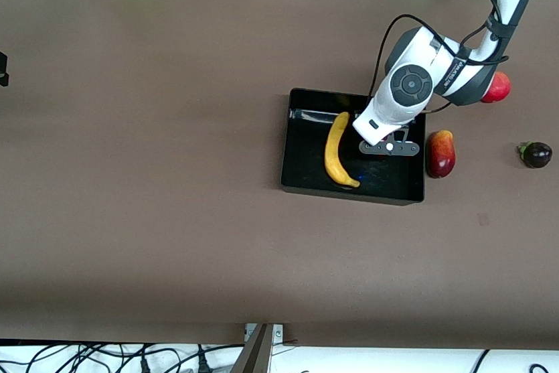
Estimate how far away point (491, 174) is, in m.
1.082
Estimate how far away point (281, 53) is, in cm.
118.8
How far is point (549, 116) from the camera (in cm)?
112.8
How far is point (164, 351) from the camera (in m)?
0.961
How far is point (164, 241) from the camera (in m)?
1.029
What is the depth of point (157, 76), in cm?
116.9
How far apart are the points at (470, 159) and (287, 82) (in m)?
0.502
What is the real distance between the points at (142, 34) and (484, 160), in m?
0.958
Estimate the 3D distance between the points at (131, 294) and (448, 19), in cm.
108.6
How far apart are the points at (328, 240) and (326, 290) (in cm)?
11.1
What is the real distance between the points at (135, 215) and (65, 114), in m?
0.333
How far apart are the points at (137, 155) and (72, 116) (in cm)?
20.7
